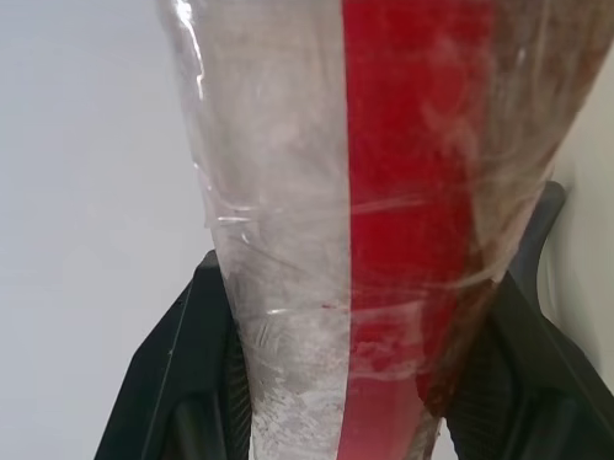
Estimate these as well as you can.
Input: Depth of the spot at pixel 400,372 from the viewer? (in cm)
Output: 6.5 centimetres from the camera.
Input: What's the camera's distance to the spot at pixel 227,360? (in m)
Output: That's 0.064 metres.
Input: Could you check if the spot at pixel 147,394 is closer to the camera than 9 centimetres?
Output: Yes
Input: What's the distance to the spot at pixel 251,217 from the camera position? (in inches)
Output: Somewhere near 2.4 inches.
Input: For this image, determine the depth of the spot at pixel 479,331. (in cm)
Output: Approximately 6.6 centimetres.
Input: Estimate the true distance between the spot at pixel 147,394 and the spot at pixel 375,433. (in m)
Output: Best guess: 0.034 metres.
